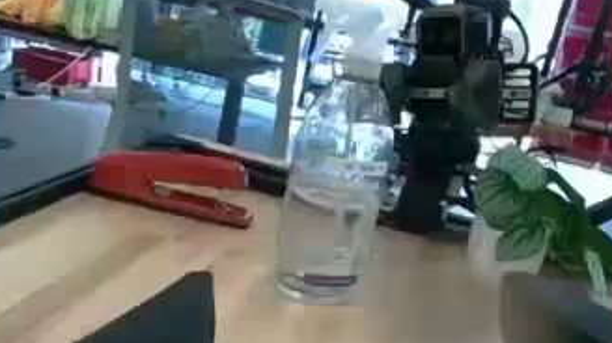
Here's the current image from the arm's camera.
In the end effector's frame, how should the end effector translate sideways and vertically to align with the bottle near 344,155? Right 0.014 m, down 0.067 m.
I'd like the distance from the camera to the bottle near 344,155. 0.453 m.
